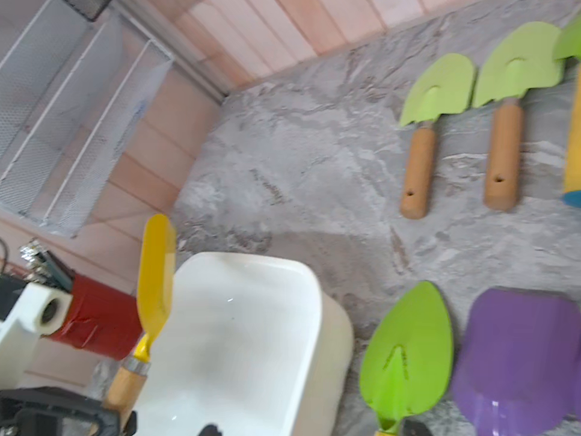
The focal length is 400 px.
Question: To push the purple shovel at (514, 373) toward the green blade at (406, 368), should I put my hand on the left or right side of the purple shovel at (514, 373), as seen from the camera?
Answer: right

Question: After a 180-degree roll of the camera about its lens axis, is the purple shovel at (514, 373) pictured to the left or right of the green blade at (406, 368)?
Answer: left

